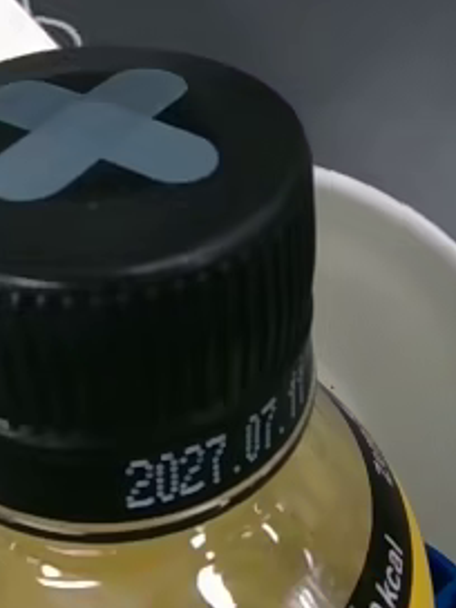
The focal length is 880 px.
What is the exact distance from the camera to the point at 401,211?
0.274 meters

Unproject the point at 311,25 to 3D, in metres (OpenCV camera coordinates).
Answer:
(0.126, -0.422, 1.327)

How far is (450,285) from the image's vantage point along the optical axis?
279 mm

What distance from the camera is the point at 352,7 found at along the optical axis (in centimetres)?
133.0

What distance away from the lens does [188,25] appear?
133.4 cm

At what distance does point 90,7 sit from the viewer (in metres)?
1.345

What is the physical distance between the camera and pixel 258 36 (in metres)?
1.326

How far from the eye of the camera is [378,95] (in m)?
1.305

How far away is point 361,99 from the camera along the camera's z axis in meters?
1.305

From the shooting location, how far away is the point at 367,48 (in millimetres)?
1318
